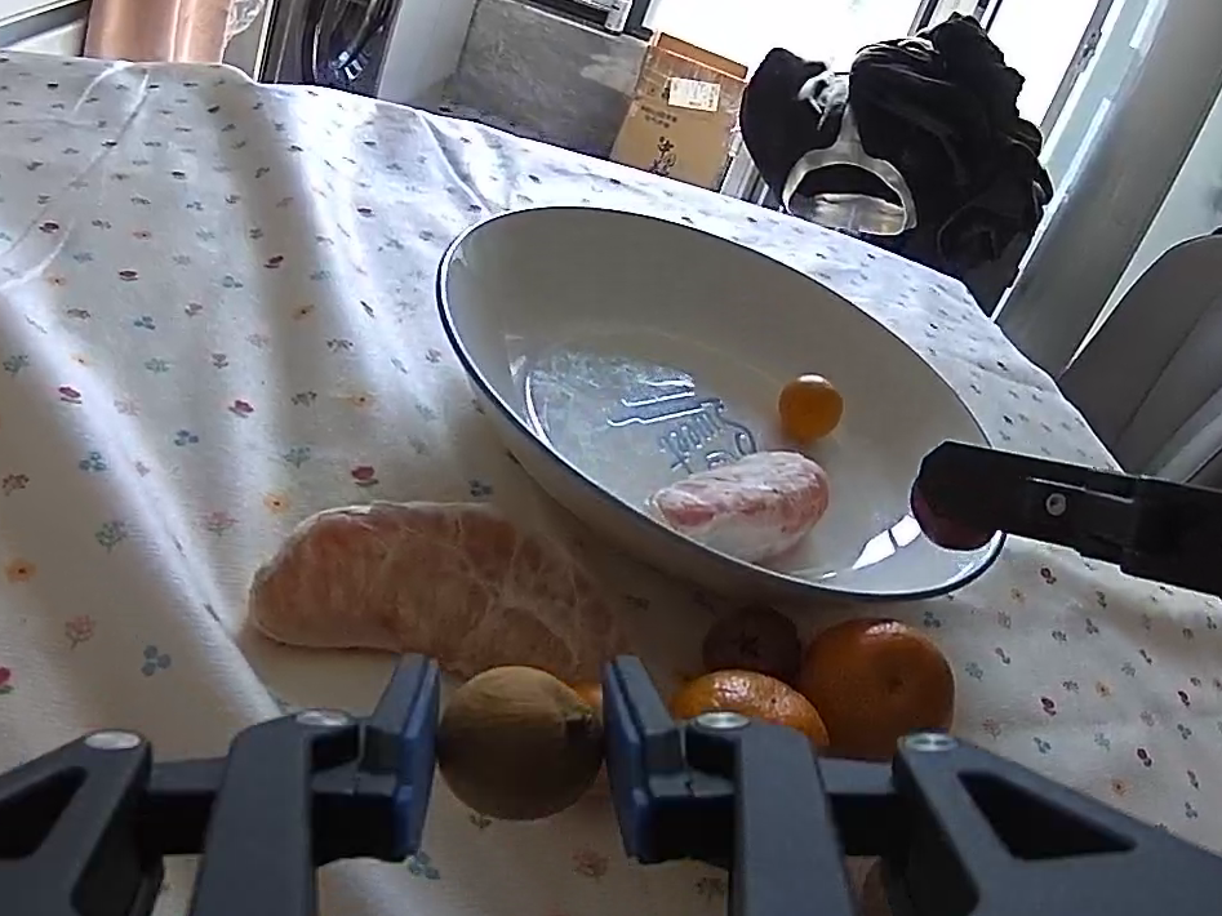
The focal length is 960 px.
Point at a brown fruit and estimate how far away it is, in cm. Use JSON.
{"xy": [754, 640], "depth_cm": 23.9}
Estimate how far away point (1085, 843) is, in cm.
7.1
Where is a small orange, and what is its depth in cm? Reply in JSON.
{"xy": [703, 687], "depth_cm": 20.6}
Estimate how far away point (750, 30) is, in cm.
264.1
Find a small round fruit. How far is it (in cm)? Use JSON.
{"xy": [518, 739], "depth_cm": 13.1}
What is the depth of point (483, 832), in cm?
19.4
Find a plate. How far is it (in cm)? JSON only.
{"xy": [625, 350], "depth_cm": 35.6}
